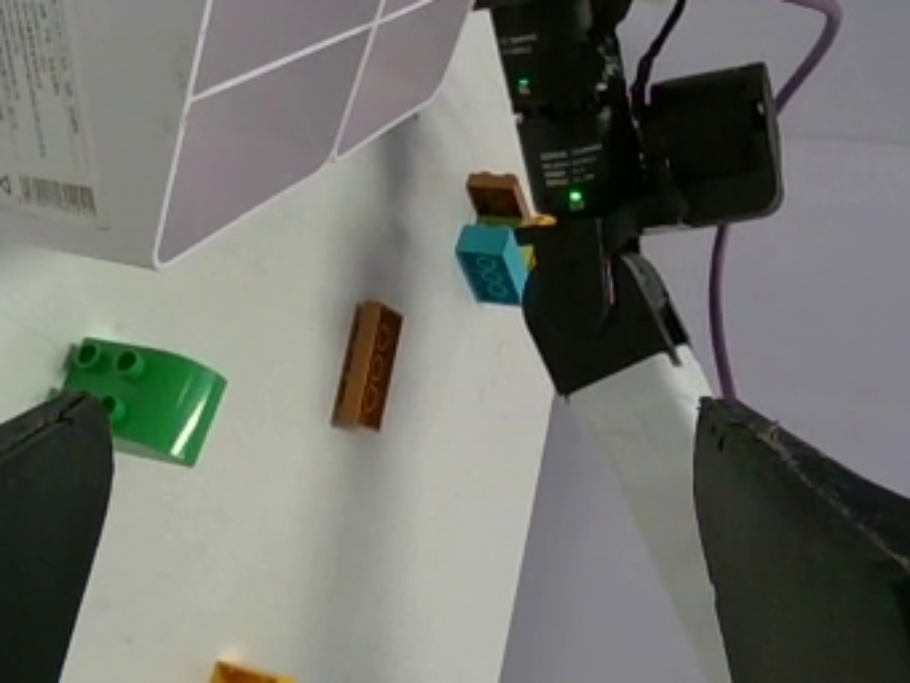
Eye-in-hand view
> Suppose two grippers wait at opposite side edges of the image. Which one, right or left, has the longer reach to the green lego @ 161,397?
Right.
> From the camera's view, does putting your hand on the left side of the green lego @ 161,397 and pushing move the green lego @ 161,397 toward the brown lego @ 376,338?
Yes.
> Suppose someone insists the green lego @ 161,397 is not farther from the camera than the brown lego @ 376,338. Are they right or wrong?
Right.
